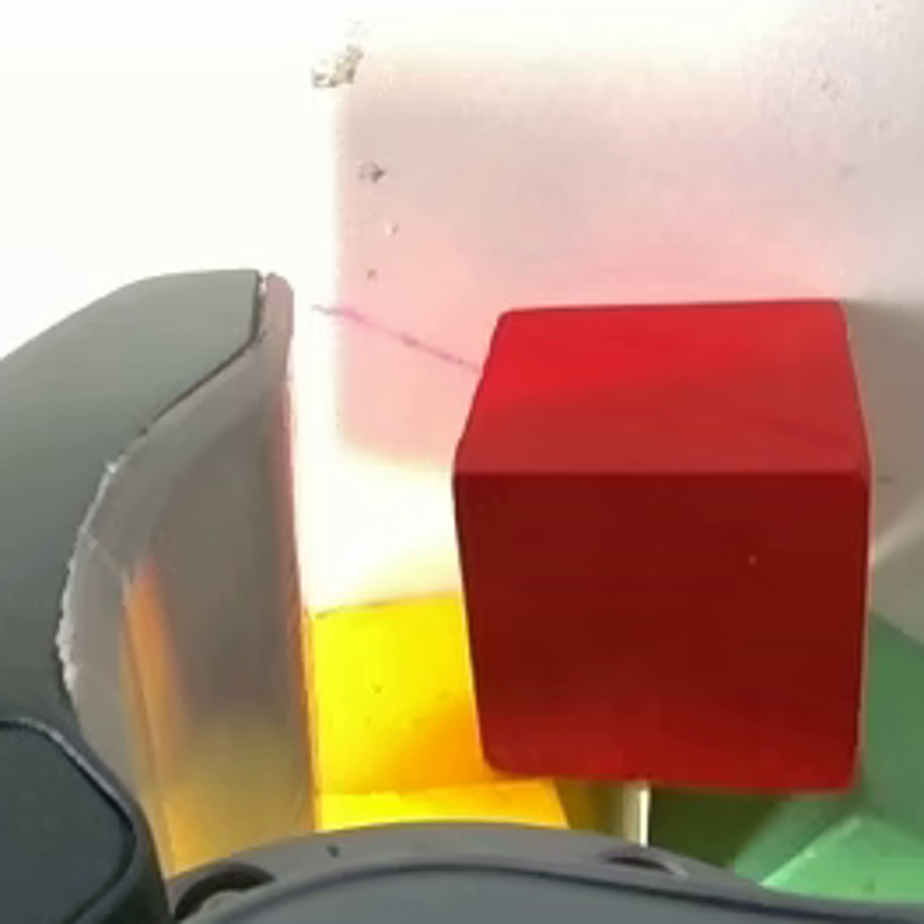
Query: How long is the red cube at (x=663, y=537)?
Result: Approx. 5.5 cm.
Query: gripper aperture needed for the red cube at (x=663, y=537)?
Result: Approx. 3.9 cm.
